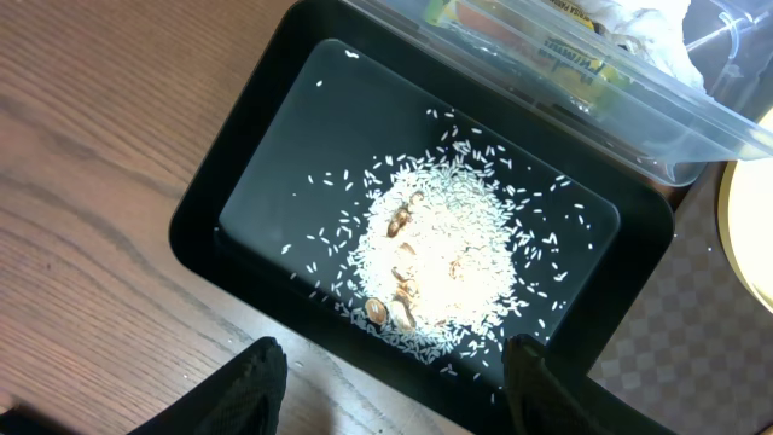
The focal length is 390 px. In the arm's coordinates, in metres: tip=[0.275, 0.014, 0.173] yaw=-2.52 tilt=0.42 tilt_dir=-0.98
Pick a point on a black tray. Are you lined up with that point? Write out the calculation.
Black tray: pixel (382, 86)
Spot straight below the gripper: (384, 257)
Error right in the image ≈ -0.002 m
Error up in the image ≈ 0.119 m
Image right, in the arm's axes = (cos(yaw), sin(yaw)) = (cos(-2.52), sin(-2.52)) = (-0.813, -0.582)
Image up, in the arm's axes = (-sin(yaw), cos(yaw)) = (0.582, -0.813)
Move = error right × image right + error up × image up = -0.002 × (-0.813, -0.582) + 0.119 × (0.582, -0.813) = (0.071, -0.096) m
Target = tip + move = (0.275, 0.014) + (0.071, -0.096) = (0.346, -0.082) m
Length of the move = √(0.071² + (-0.096)²) = 0.119 m
Lined up (within 0.02 m)? 0.119 ≥ 0.02, so no
